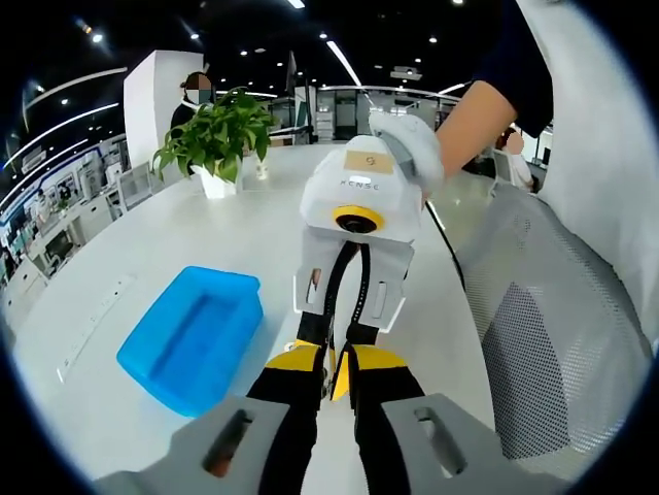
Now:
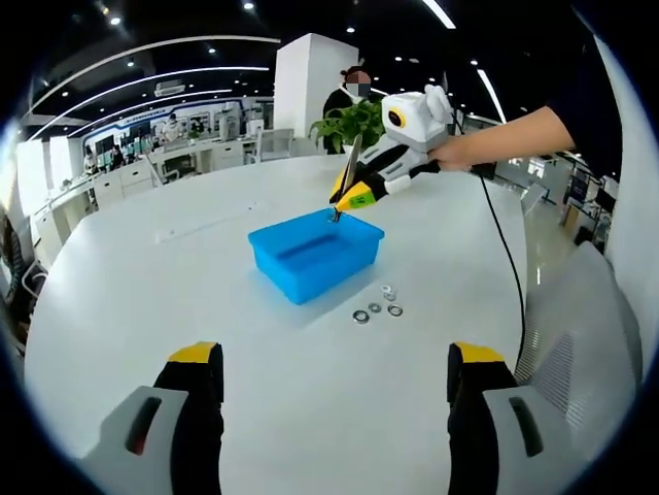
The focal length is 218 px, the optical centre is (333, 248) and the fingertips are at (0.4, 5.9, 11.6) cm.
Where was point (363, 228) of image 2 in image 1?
[235, 281]
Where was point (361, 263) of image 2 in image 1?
[250, 330]
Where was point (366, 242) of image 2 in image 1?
[244, 300]
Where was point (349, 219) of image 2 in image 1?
[216, 274]
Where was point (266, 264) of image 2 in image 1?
[147, 384]
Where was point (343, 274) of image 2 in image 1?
[235, 357]
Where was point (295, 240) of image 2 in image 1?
[168, 329]
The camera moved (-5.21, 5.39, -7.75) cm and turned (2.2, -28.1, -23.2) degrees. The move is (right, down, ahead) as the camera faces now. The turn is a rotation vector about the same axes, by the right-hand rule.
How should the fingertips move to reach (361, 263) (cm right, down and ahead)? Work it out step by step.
Match in image 1: (250, 330)
Lens distortion: small
Without the rotation = (250, 330) rotated by (-2.2, 28.1, 23.2) degrees = (333, 316)
Disparity in y = 316 − 263 = 53 px
Pixels from centre = 316 − 248 = 68 px
Depth = (focal length × move down − pixels from centre × move ahead) ÷ disparity = (218 × 5.39 − 68 × (-7.75)) ÷ 53 = (1175.02 − (-527)) ÷ 53 = 1702.02 ÷ 53 = 32.1 cm
Right of the camera = (x − centre x) × depth ÷ focal length = (361 − 333) × 32.1 ÷ 218 = 4.1 cm
Down from the camera = (y − centre y) × depth ÷ focal length = (263 − 248) × 32.1 ÷ 218 = 2.2 cm
From the fingertips = (right, down, depth) − fingertips = (4.1, 2.2, 32.1) − (0.4, 5.9, 11.6) = (3.7, -3.7, 20.5) cm
Would closing now pinch that exact spot? no
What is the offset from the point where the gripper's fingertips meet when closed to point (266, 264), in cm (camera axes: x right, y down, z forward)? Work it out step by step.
Match in image 1: (147, 384)
Lens distortion: too large to triangulate
Depth by eye ≈ 27.0 cm
Right of the camera ≈ -8.7 cm
Down from the camera ≈ 2.1 cm
From the fingertips = (right, down, depth) − fingertips = (-8.7, 2.1, 27.0) − (0.4, 5.9, 11.6) = (-9.1, -3.8, 15.4) cm
Would closing now pinch that exact spot? no
